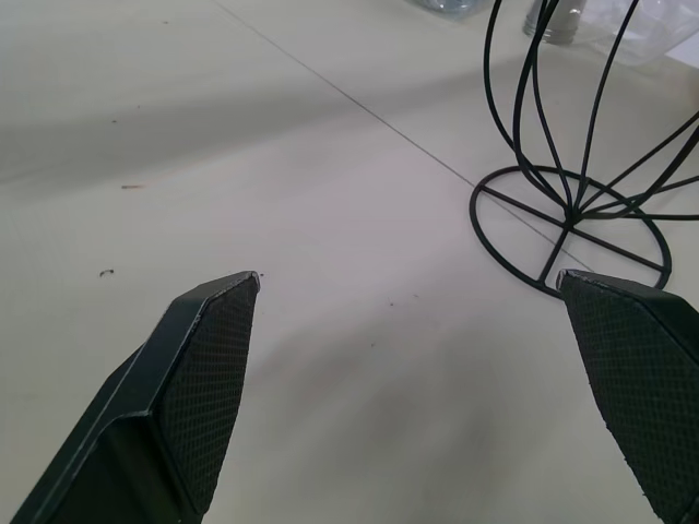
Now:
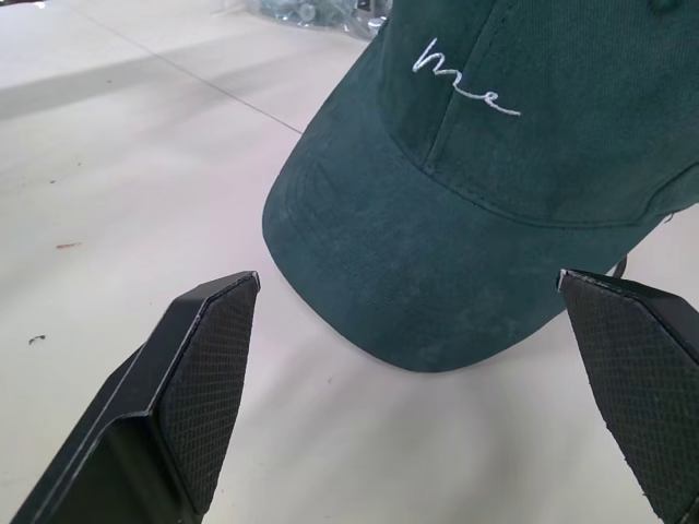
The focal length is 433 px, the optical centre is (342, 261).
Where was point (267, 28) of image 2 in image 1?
out of view
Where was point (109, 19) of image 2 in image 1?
out of view
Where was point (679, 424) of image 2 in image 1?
on the gripper
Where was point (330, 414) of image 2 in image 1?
[360, 381]
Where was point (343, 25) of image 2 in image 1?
out of view
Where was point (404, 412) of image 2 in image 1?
[427, 387]
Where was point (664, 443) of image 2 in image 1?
on the gripper
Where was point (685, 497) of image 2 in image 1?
on the gripper
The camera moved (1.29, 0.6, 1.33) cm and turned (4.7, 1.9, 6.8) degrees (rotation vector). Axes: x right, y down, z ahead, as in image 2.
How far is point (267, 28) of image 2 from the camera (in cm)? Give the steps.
Same point in image 1: out of view, so can't triangulate
Depth by eye: about 50.2 cm
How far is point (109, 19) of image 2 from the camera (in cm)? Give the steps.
Same point in image 1: out of view, so can't triangulate
Depth by eye: about 50.1 cm
